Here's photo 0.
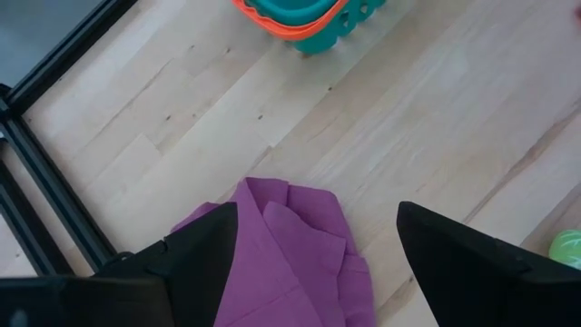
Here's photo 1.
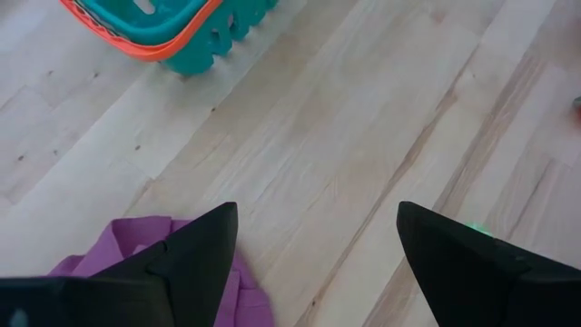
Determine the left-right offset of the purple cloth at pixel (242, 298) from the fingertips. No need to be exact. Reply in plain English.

Taken left-right from the claw, the purple cloth at pixel (242, 298) is located 5 cm to the left.

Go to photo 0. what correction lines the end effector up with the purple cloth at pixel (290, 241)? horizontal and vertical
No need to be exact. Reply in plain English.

Lining the jaws up with the purple cloth at pixel (290, 241) requires a translation of 1 cm to the left and 9 cm down.

